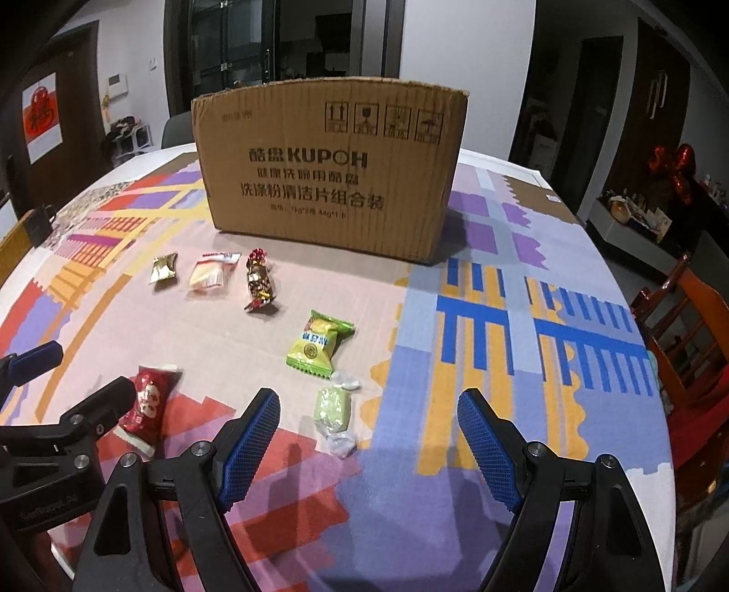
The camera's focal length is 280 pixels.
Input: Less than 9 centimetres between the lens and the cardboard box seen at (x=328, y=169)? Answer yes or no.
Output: no
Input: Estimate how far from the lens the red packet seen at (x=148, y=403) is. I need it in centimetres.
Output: 12.7 centimetres
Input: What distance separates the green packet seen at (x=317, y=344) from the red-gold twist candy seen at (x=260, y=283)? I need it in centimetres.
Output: 7.1 centimetres
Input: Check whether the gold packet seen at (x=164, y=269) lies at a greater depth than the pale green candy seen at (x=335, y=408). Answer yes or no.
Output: yes
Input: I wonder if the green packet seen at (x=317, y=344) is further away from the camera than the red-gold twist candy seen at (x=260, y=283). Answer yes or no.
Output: no
